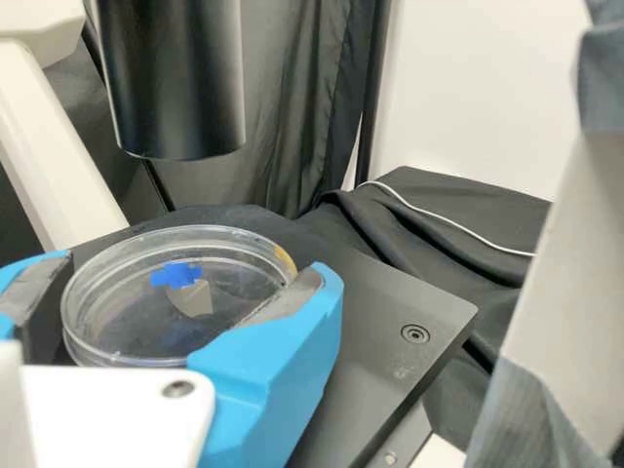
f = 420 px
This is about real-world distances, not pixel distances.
Based on this photo, what's the distance between point (19, 138) and point (20, 193)? Reply in plain English. Answer: The distance is about 1.2 inches.
Estimate the true distance between point (165, 33) and point (129, 53). Reply in plain English. Answer: It comes to 0.5 inches.
Quick check: how far is point (487, 16) from point (33, 23)? Reply in plain English. Answer: roughly 27.4 inches
Find the depth of point (487, 16). Reply in plain English. Answer: Roughly 28.6 inches from the viewpoint.
Report the depth value at point (19, 138). Reply in plain English. Answer: Point (19, 138) sits about 9.4 inches away.
Compute the depth of point (165, 33) in camera coordinates. Reply in plain English. Answer: Maybe 4.7 inches.
checking depth order, point (129, 53) or point (33, 23) nearer the camera? Reply in plain English. Answer: Point (129, 53), by the look of it.
Tell me the distance from the camera to point (20, 193). Reply in plain English. Answer: Somewhere near 9.5 inches.
